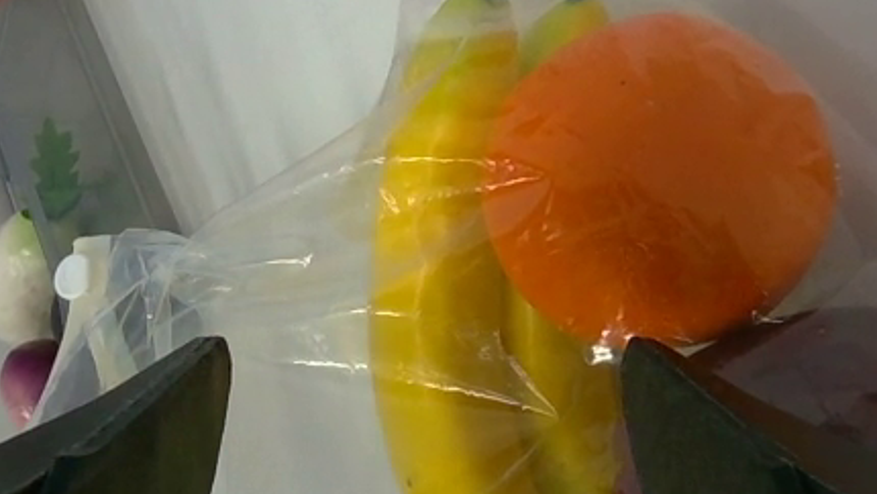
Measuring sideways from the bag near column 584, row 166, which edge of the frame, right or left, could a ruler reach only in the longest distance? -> left
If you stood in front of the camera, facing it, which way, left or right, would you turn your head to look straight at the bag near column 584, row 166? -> left
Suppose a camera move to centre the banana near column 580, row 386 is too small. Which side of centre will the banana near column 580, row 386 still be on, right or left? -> right
